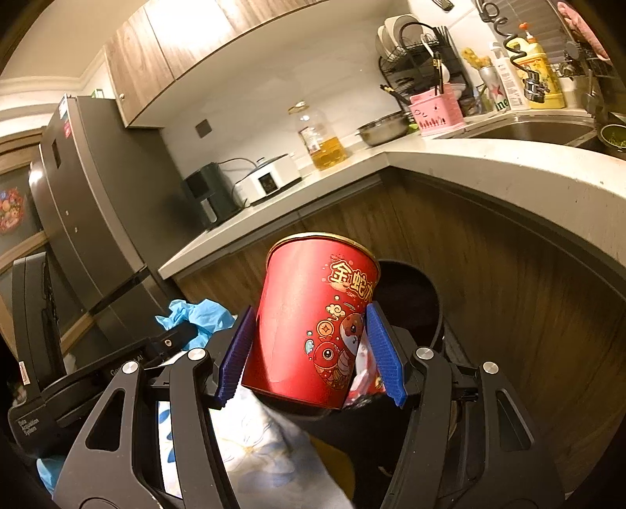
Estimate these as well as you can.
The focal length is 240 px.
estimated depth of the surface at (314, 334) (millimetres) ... 96
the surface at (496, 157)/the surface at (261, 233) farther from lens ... surface at (261, 233)
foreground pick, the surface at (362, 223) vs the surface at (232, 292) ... surface at (362, 223)
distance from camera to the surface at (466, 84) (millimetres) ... 656
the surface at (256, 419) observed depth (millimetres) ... 251
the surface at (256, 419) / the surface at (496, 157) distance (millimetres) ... 428
